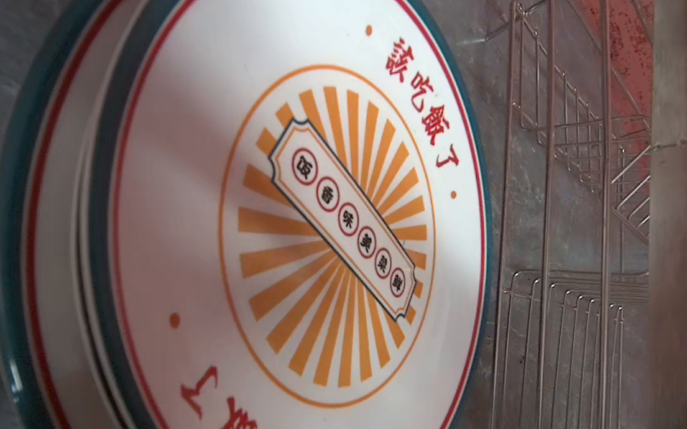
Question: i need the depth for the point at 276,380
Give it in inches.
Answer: 4.8in

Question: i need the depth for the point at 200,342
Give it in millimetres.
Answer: 102mm

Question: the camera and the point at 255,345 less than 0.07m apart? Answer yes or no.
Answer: no

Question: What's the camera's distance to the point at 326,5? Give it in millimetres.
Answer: 144mm

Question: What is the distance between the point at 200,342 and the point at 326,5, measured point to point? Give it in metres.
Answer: 0.108m

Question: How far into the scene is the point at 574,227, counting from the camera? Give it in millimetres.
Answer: 427mm

